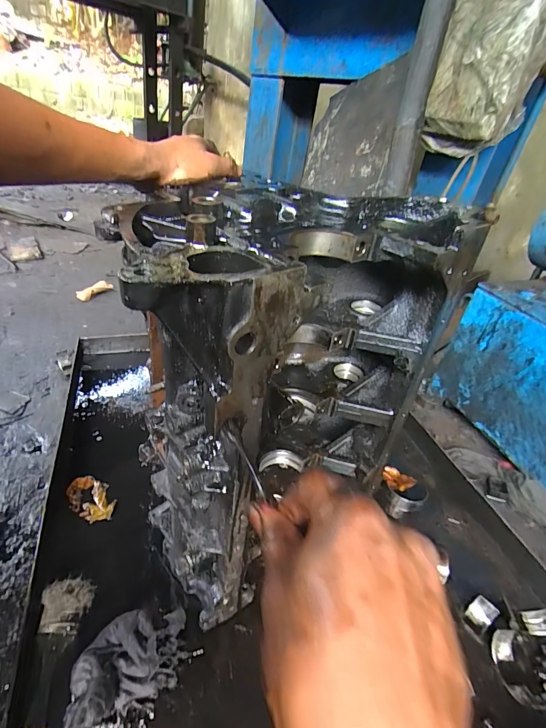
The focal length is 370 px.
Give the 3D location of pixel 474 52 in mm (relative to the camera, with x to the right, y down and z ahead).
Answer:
(400, -634, 772)

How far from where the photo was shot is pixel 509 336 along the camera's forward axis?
74.9 centimetres

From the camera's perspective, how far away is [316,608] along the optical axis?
0.456 feet

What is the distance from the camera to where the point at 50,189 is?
80.82 inches

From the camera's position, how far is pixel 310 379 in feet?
1.73

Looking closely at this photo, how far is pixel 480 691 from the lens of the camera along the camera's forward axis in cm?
49.2

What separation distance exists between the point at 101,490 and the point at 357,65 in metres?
1.28

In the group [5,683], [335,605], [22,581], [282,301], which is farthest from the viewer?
[22,581]

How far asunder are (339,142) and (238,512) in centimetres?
114.6

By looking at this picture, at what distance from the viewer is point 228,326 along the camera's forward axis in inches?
8.58

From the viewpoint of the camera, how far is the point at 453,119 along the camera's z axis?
85.8 centimetres

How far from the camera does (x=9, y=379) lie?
0.77m

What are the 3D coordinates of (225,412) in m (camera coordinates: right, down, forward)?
(-0.035, 0.032, 0.256)

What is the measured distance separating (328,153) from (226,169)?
903 mm

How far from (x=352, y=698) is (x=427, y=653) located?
33 mm

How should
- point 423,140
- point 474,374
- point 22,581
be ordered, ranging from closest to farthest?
point 22,581 < point 474,374 < point 423,140

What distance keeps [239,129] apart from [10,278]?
5.726ft

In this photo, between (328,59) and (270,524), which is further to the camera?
(328,59)

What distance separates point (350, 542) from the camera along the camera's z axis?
151 mm

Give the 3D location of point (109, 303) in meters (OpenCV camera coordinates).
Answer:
(-0.524, -0.196, 1.111)

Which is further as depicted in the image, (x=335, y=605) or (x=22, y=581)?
(x=22, y=581)

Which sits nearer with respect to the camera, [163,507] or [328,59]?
[163,507]

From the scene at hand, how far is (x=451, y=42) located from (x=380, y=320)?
0.75 metres
